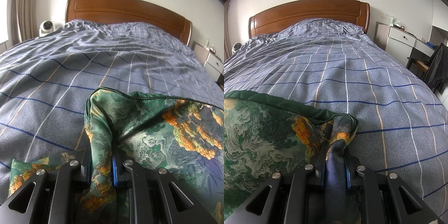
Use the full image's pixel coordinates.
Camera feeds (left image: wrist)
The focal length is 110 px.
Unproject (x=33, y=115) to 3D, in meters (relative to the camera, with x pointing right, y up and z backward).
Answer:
(-0.097, -0.004, -0.113)

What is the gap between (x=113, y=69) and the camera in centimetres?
23.8

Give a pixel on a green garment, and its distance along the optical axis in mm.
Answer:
[172, 131], 126 mm

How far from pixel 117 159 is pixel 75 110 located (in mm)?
86

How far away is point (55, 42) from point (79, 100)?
0.458 m

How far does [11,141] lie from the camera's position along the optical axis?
82mm

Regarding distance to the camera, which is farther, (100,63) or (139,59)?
(139,59)

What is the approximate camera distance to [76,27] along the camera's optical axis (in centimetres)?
84.5

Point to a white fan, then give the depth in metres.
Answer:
(46, 27), 1.119 metres

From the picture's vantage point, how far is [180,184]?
53 mm

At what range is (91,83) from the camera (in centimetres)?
18.6

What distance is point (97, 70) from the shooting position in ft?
0.721

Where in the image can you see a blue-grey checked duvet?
[65, 71]

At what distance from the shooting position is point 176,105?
0.436 ft

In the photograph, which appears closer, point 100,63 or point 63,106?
point 63,106

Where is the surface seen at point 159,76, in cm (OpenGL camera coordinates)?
(13.3, 9.8, -28.0)

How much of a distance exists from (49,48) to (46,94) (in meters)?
0.328

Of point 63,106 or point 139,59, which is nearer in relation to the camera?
point 63,106

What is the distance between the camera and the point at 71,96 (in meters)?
0.154

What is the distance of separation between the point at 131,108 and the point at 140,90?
97 mm
